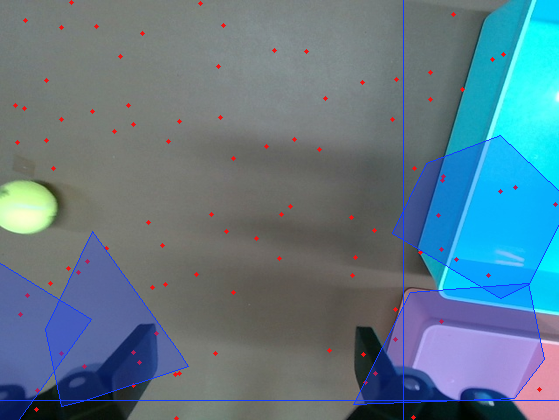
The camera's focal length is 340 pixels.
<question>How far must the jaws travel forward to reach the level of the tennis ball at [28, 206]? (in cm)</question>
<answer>26.9 centimetres</answer>
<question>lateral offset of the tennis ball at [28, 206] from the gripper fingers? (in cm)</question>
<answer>Left: 30.8 centimetres</answer>
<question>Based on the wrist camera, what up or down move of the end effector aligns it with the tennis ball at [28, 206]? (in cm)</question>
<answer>Up: 3.5 centimetres</answer>
